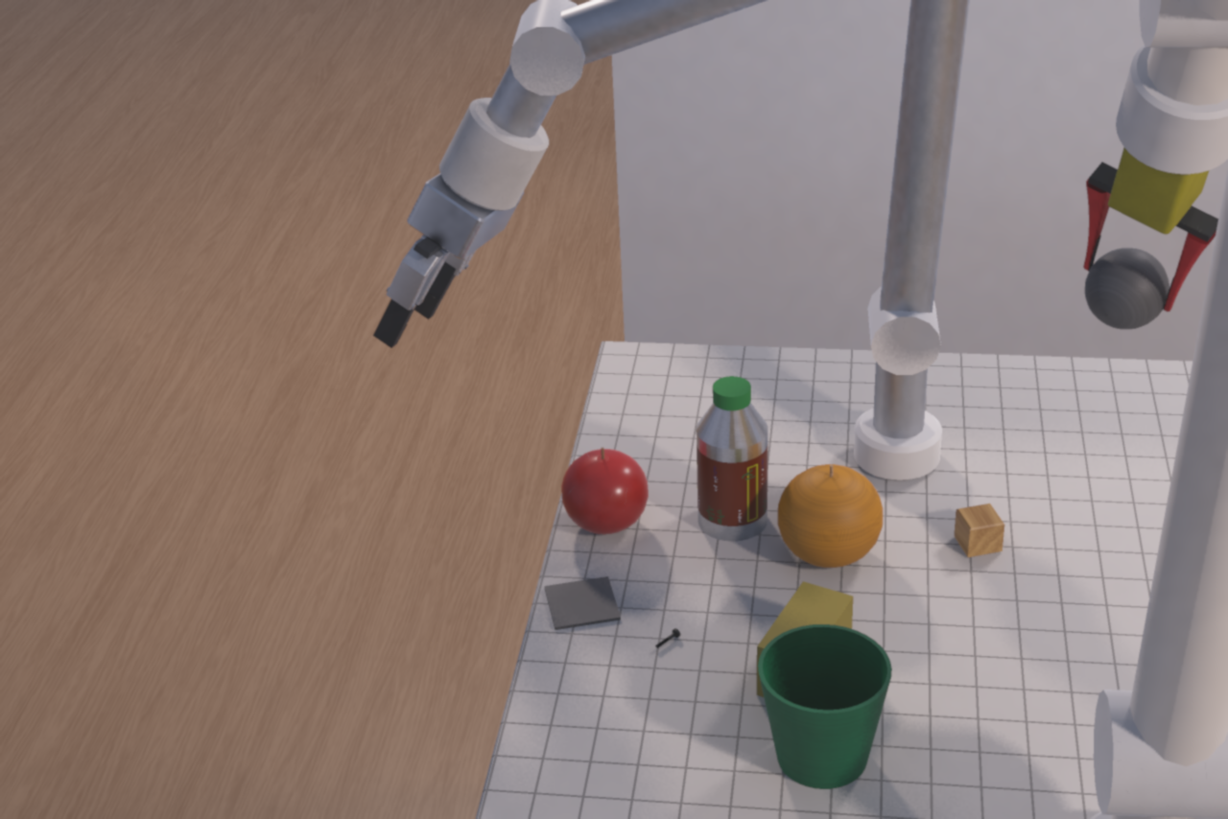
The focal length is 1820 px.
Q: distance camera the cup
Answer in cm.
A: 127
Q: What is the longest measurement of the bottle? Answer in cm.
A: 14
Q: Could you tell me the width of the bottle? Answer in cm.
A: 5
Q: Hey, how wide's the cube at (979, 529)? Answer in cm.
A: 4
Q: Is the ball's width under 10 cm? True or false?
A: true
